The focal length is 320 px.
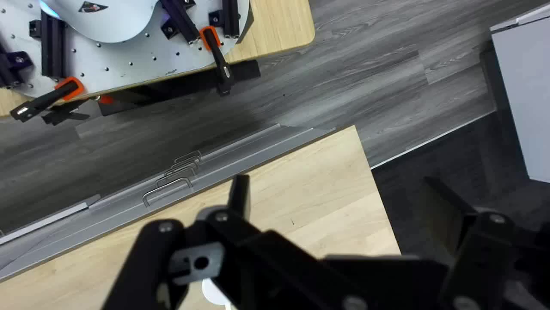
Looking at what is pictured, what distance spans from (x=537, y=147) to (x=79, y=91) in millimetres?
2176

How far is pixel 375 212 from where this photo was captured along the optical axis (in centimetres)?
67.4

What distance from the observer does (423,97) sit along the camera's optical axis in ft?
5.70

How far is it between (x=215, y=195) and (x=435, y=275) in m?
0.54

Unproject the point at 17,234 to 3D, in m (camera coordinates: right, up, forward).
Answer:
(-0.970, -0.293, 1.182)

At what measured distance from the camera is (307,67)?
1.59m

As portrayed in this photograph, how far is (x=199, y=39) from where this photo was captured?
1.844 feet

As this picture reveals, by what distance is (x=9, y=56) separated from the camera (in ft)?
1.63

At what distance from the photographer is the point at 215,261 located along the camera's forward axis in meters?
0.12

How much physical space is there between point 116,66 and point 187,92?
32.86 inches

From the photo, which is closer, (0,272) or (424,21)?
(0,272)

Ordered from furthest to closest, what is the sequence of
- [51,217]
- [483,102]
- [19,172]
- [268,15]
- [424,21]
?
[483,102] → [424,21] → [19,172] → [51,217] → [268,15]

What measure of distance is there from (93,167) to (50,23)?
110.7 cm

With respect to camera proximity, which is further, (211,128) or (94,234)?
(211,128)

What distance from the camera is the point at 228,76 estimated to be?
1.921 ft

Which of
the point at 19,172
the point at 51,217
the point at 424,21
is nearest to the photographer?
the point at 51,217

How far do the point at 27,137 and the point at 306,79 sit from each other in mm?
1297

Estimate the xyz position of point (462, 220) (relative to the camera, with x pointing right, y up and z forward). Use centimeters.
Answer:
(7.4, -2.6, 12.6)

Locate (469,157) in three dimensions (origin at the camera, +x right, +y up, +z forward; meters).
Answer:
(1.120, -0.010, 1.836)

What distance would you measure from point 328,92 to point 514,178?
4.236ft

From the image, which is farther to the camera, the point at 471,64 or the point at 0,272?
the point at 471,64

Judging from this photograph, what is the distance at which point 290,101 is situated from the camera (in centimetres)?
159.2

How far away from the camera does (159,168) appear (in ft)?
4.93
